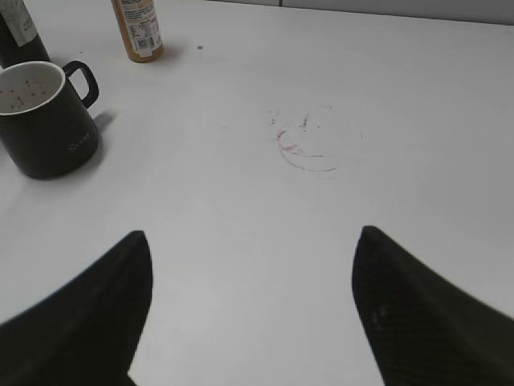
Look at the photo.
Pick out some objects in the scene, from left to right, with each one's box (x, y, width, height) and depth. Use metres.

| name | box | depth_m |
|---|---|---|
| black mug | [0, 61, 100, 118] | 0.369 |
| dark bottle | [0, 0, 50, 68] | 0.484 |
| brown bottle | [112, 0, 52, 63] | 0.505 |

